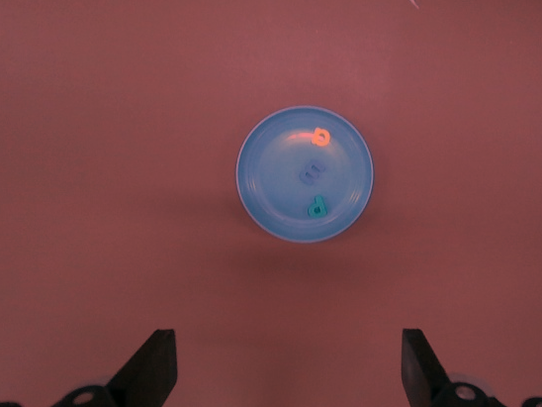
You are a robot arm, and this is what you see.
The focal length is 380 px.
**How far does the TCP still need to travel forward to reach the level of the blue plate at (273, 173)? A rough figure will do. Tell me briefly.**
It's 41 cm.

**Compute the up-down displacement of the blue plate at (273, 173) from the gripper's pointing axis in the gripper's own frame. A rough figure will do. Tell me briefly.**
5 cm up relative to the gripper axis.

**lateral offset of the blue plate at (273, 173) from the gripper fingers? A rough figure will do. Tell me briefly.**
I'd say 5 cm to the left.

